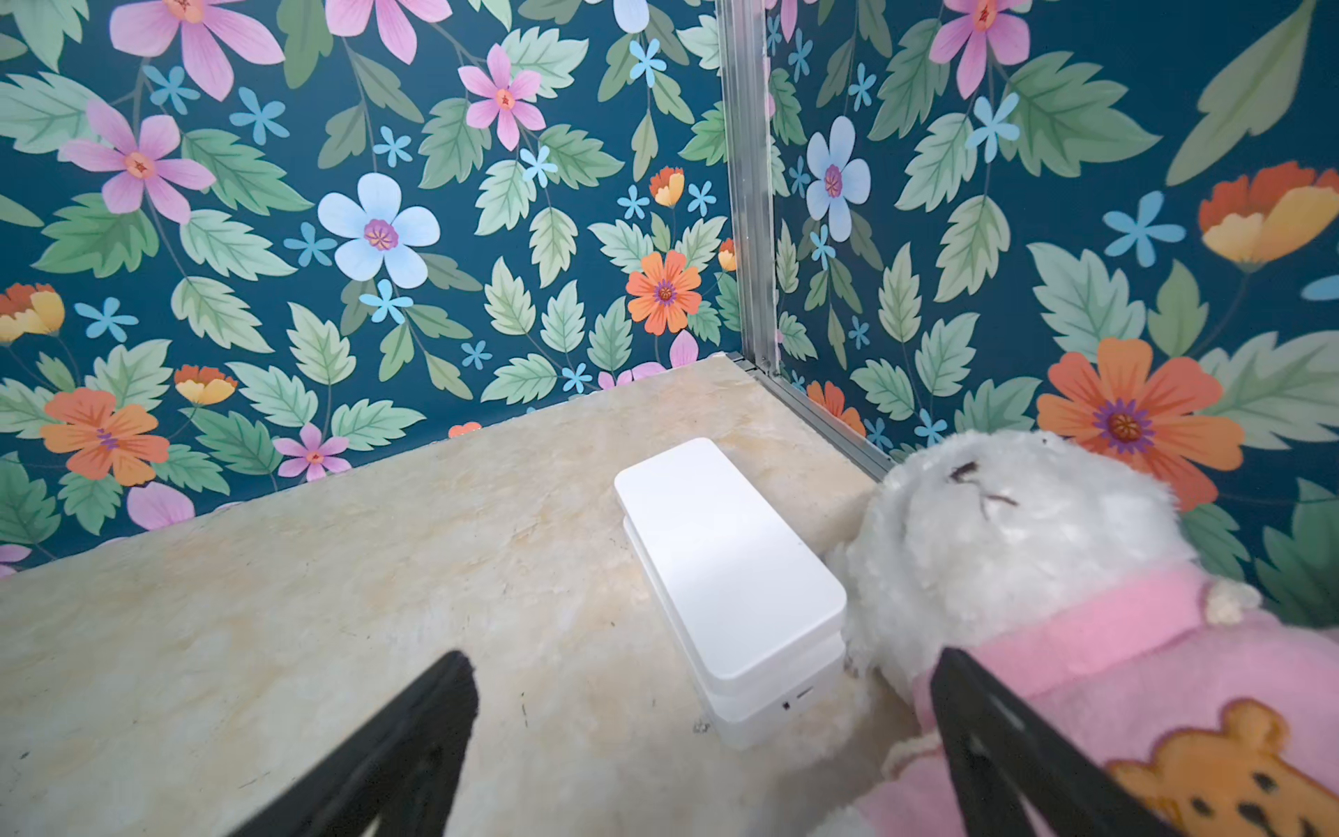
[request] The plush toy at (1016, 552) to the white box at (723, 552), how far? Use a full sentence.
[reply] Taking depth into account, the plush toy at (1016, 552) and the white box at (723, 552) are 122 millimetres apart.
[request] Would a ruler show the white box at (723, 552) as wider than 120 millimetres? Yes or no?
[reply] no
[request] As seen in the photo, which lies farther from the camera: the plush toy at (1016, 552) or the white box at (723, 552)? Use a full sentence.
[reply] Given the plush toy at (1016, 552) and the white box at (723, 552), the farther one from the lens is the white box.
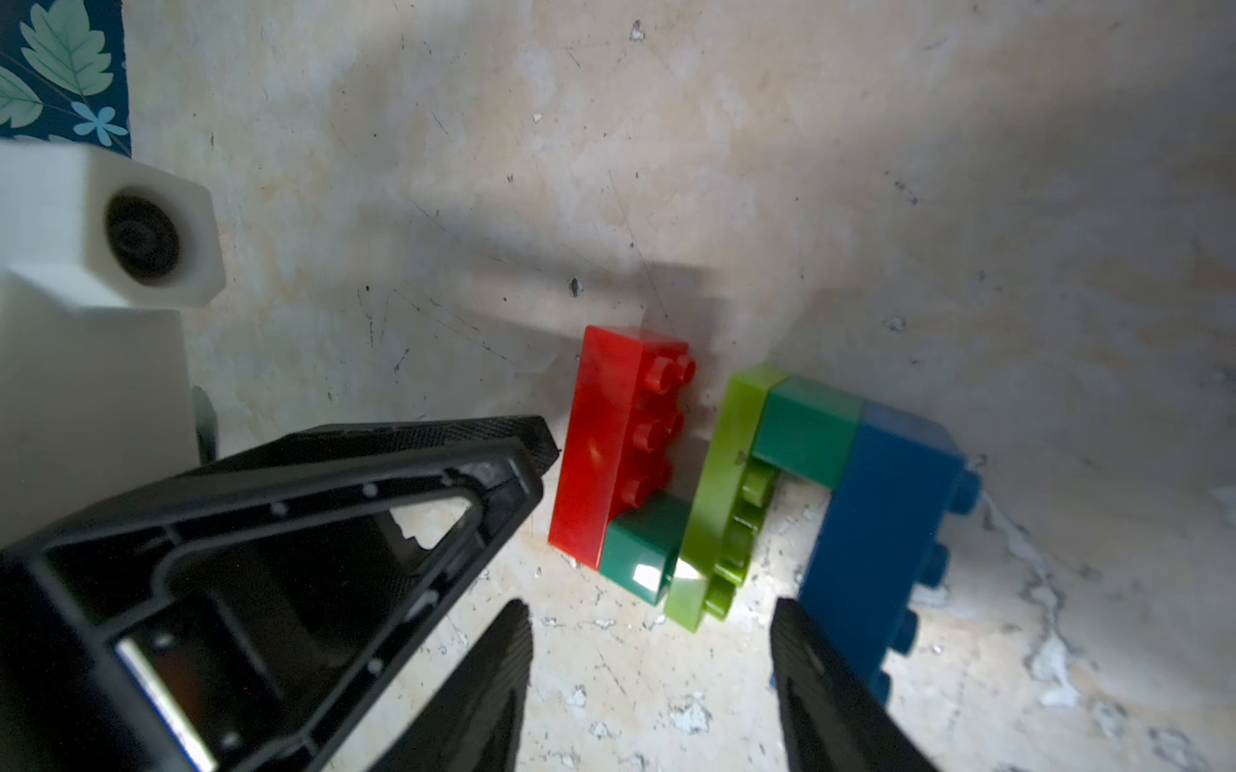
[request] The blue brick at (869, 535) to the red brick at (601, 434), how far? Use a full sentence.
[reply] Taking depth into account, the blue brick at (869, 535) and the red brick at (601, 434) are 67 millimetres apart.
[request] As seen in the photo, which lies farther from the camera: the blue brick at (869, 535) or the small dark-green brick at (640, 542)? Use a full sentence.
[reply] Given the blue brick at (869, 535) and the small dark-green brick at (640, 542), the farther one from the lens is the small dark-green brick.
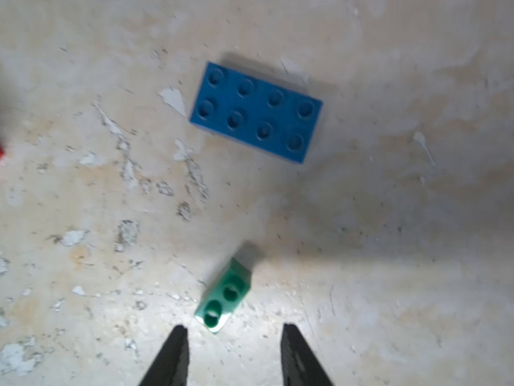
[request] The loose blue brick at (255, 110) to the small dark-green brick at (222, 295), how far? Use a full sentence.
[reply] Taking depth into account, the loose blue brick at (255, 110) and the small dark-green brick at (222, 295) are 89 millimetres apart.
